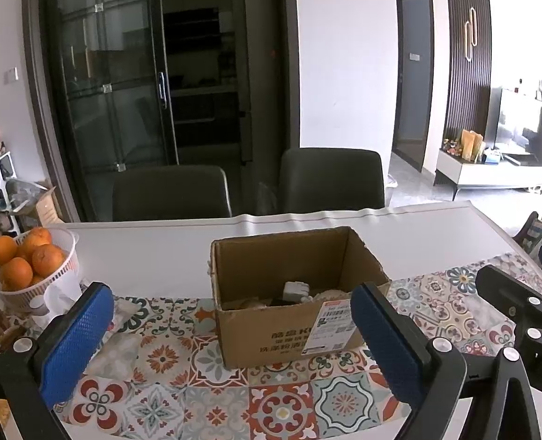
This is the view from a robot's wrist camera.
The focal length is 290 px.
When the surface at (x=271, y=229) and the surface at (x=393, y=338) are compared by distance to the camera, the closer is the surface at (x=393, y=338).
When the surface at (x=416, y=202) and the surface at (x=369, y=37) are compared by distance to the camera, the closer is the surface at (x=369, y=37).
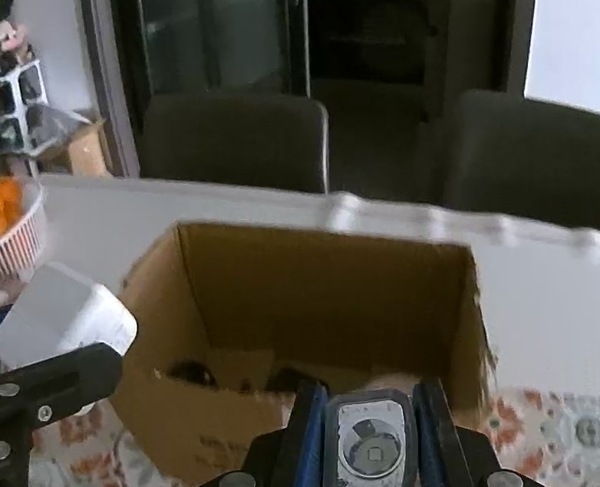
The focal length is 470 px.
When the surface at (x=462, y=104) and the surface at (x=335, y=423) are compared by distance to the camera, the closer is the surface at (x=335, y=423).
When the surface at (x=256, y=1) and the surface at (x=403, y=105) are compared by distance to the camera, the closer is the surface at (x=256, y=1).
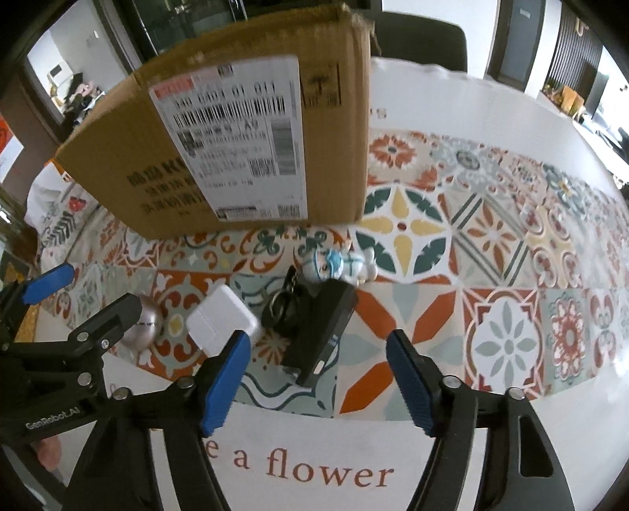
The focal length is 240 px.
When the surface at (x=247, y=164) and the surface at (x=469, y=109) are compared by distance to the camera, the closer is the surface at (x=247, y=164).
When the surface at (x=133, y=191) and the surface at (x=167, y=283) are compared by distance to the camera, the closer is the surface at (x=133, y=191).
